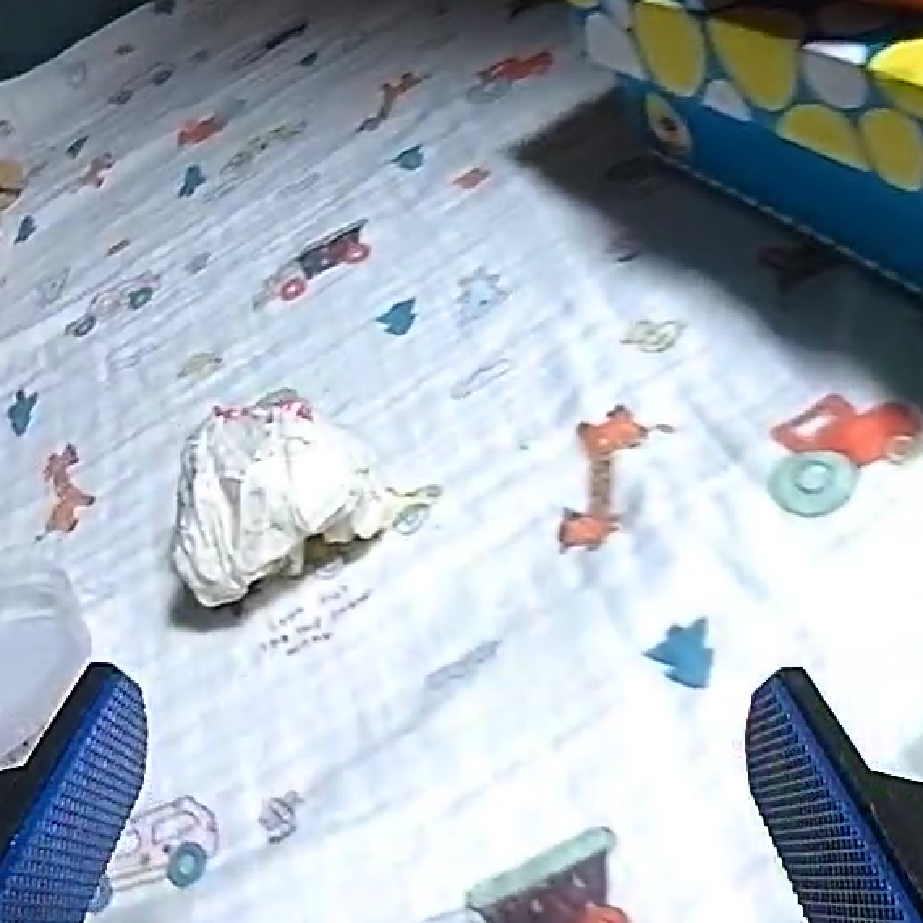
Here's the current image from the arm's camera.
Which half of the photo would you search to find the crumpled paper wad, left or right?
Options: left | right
left
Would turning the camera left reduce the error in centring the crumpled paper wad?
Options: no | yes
yes
